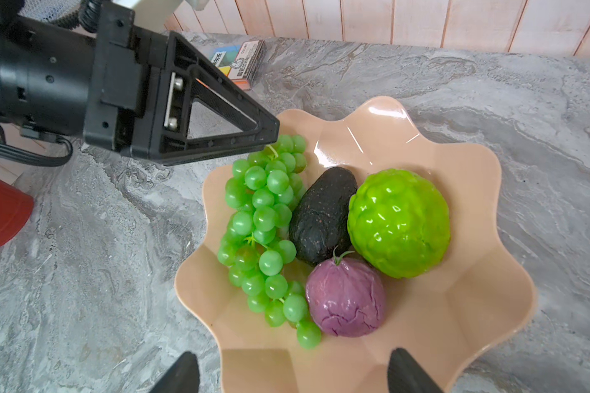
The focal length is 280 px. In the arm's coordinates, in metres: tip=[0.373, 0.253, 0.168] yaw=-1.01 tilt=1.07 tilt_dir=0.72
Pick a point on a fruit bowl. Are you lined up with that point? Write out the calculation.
Fruit bowl: pixel (486, 316)
Where the gripper would land if lowered straight down: (342, 385)
Offset right in the picture ≈ 0.092 m
Offset up in the picture ≈ 0.032 m
Picture right, in the arm's axes = (cos(yaw), sin(yaw)) = (cos(-1.01), sin(-1.01)) = (0.532, -0.847)
Picture up, in the arm's axes = (-sin(yaw), cos(yaw)) = (0.847, 0.532)
Move = offset right × picture right + offset up × picture up = 0.092 × (0.532, -0.847) + 0.032 × (0.847, 0.532) = (0.076, -0.061) m
Target = tip + move = (0.373, 0.253) + (0.076, -0.061) = (0.449, 0.192) m
Distance to move = √(0.076² + (-0.061)²) = 0.097 m
Lined up (within 0.02 m)? 0.097 ≥ 0.02, so no
